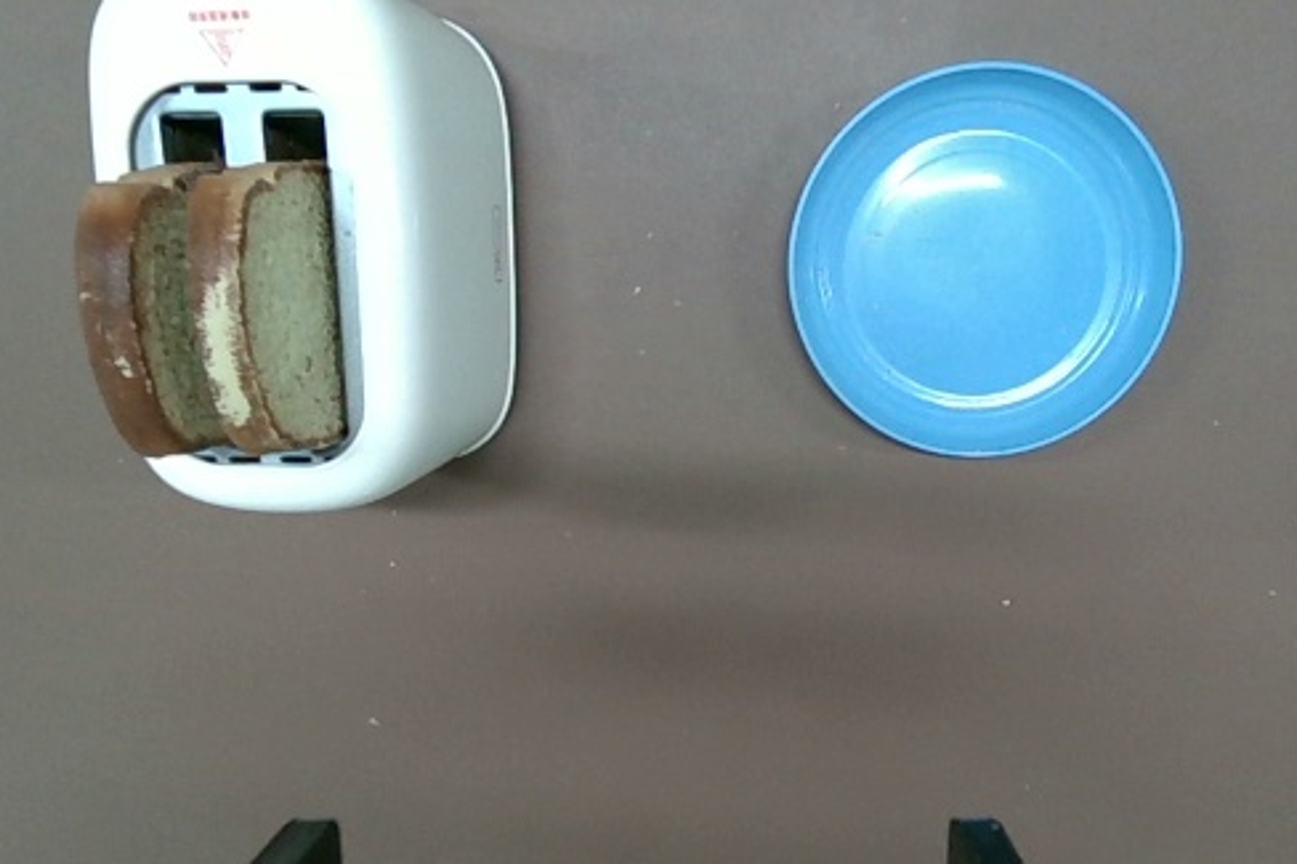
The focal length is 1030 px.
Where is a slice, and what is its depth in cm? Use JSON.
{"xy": [264, 280], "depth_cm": 35.8}
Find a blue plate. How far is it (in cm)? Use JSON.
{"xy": [984, 256], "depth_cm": 53.9}
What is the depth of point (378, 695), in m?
0.62
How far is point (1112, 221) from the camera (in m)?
0.53
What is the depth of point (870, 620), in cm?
59.0
